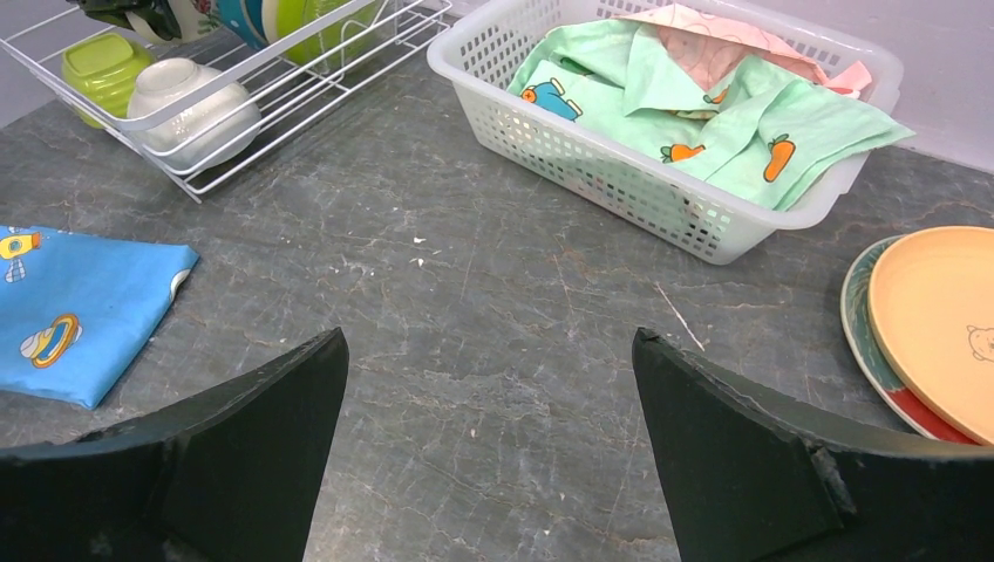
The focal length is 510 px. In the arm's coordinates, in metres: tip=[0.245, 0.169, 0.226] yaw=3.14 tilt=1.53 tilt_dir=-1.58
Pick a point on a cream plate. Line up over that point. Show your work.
Cream plate: at (930, 295)
Spot straight below the gripper: (497, 511)
Offset right in the picture ≈ 0.339 m
Offset up in the picture ≈ 0.150 m
Picture right, in the arm's axes = (cos(yaw), sin(yaw)) = (cos(3.14), sin(3.14)) = (-1.000, 0.002)
Picture up, in the arm's axes = (-sin(yaw), cos(yaw)) = (-0.002, -1.000)
Move = offset right * picture right + offset up * picture up = 0.339 * (-1.000, 0.002) + 0.150 * (-0.002, -1.000) = (-0.339, -0.149) m
Goal = tip + move = (0.245, 0.169) + (-0.339, -0.149) = (-0.094, 0.020) m
Distance to move = sqrt((-0.339)^2 + (-0.149)^2) = 0.370 m
Already lined up (within 0.02 m)? 0.370 >= 0.02, so no
